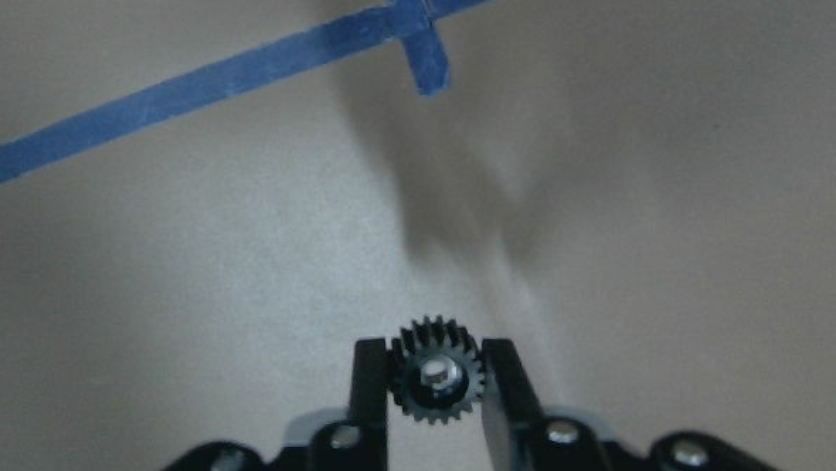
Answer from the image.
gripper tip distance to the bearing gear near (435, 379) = 0.7 cm
